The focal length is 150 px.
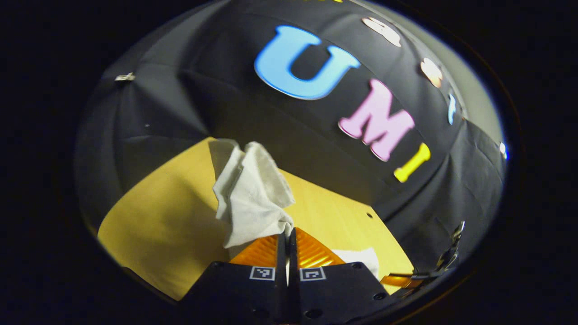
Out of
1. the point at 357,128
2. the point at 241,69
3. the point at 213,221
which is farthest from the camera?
the point at 357,128

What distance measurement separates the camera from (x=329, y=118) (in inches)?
20.07

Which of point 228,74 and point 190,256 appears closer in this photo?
point 190,256

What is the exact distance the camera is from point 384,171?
2.294 ft

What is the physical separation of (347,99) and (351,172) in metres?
0.418

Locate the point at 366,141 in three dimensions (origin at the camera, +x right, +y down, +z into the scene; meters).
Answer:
(0.350, -0.122, 0.572)

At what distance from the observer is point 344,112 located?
489 mm

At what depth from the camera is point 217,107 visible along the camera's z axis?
0.466 meters

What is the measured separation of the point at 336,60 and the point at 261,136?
17.21 inches

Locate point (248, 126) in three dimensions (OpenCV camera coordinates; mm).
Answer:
(-156, -170, 530)

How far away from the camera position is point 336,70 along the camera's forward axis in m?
0.373

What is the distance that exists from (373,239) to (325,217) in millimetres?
311

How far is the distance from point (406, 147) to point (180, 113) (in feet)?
3.606

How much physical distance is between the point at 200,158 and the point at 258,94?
0.321m

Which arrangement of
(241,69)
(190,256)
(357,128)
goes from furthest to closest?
(357,128) > (241,69) > (190,256)

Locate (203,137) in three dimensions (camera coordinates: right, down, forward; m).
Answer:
(-0.386, -0.141, 0.570)

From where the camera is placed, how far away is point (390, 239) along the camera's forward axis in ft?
1.885

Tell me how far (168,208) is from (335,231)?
503 millimetres

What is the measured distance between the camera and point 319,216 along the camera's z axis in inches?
18.90

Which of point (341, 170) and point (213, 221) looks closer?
point (213, 221)

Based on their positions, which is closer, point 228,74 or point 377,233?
point 228,74

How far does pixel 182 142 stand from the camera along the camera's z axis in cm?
51.4

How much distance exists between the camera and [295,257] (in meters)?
0.078
